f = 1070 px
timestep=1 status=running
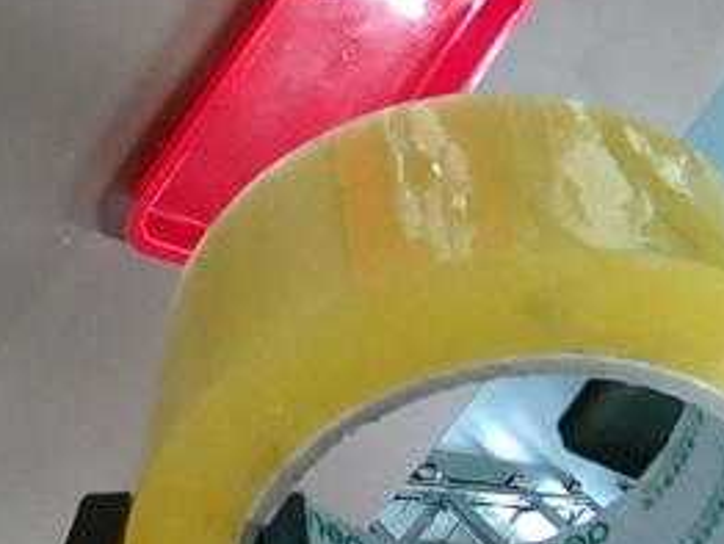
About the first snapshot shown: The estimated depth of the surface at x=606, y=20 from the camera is 106.0 cm.
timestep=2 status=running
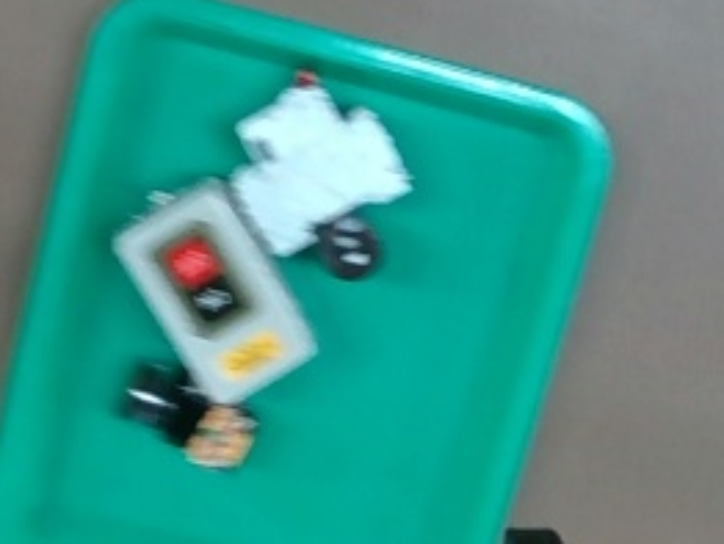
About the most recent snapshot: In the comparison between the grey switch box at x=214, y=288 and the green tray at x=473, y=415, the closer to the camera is the grey switch box.
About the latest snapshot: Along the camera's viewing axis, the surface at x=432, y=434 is 59.3 cm out.
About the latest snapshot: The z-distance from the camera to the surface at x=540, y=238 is 56.3 cm.
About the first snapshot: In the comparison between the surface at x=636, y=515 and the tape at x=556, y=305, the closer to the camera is the tape at x=556, y=305.
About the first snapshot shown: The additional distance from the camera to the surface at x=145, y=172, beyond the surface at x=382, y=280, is 61.0 cm.
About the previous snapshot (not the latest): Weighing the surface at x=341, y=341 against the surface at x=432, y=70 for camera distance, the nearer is the surface at x=341, y=341.
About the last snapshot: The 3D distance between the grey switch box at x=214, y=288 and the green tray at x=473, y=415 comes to 16.6 cm.
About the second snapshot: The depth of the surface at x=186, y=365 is 56.4 cm.
